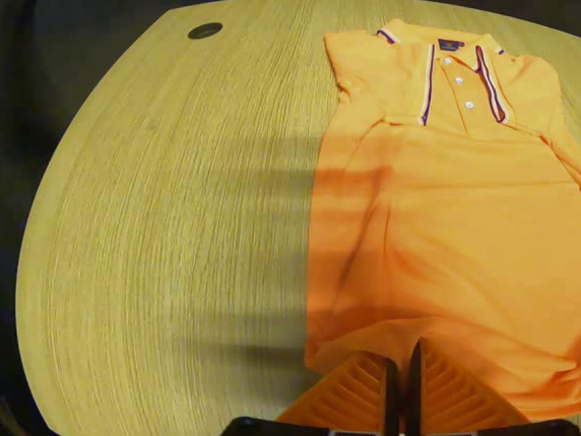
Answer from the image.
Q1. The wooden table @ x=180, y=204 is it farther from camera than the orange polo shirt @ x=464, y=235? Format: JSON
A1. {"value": true}

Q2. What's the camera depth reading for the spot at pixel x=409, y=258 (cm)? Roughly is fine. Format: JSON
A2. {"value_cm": 23}

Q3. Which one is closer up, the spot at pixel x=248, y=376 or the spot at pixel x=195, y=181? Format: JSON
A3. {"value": "spot at pixel x=248, y=376"}

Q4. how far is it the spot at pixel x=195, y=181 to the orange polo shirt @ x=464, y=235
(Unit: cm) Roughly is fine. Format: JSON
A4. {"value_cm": 25}

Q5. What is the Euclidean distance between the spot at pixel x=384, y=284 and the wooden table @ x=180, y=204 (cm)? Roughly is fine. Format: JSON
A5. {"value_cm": 19}

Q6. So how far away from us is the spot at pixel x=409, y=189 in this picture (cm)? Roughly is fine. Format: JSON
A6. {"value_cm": 26}

